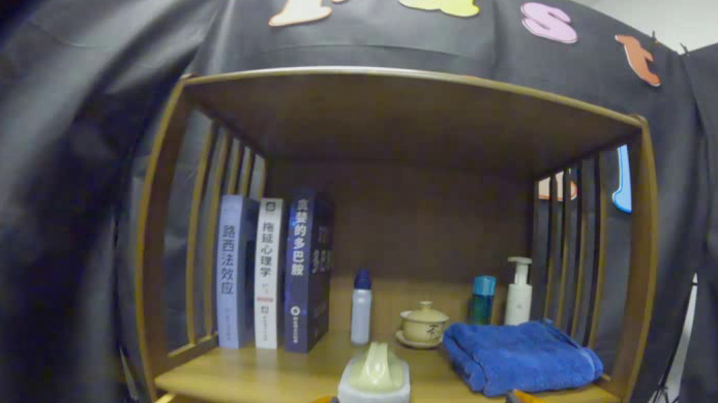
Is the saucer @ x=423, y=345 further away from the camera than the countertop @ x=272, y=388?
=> yep
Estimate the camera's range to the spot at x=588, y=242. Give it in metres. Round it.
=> 0.41 metres
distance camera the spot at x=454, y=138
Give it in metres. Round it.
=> 0.50 metres
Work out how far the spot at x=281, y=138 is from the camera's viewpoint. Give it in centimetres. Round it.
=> 55 centimetres
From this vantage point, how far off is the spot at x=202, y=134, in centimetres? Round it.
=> 75 centimetres
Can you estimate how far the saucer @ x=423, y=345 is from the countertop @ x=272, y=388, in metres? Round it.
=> 0.27 metres
